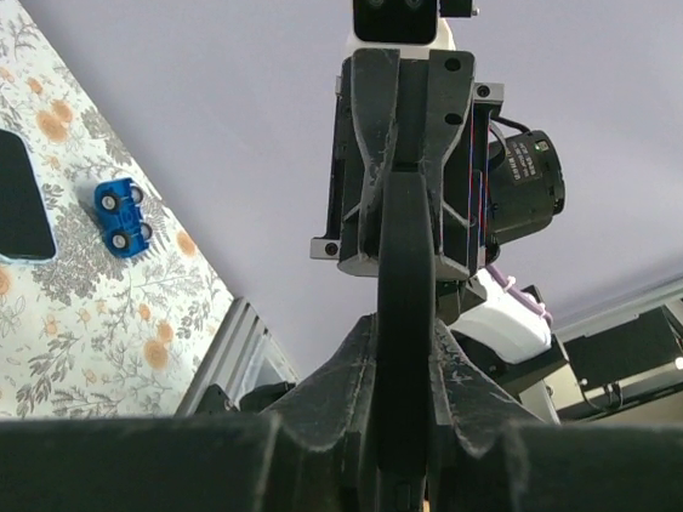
| 3D distance between the spot at [341, 113] and the spot at [676, 120] | 703 mm |
| closer one (the spot at [393, 424], the spot at [341, 113]) | the spot at [393, 424] |
| the spot at [343, 407] camera distance | 83 mm |
| viewer distance to the spot at [614, 342] | 942 mm |
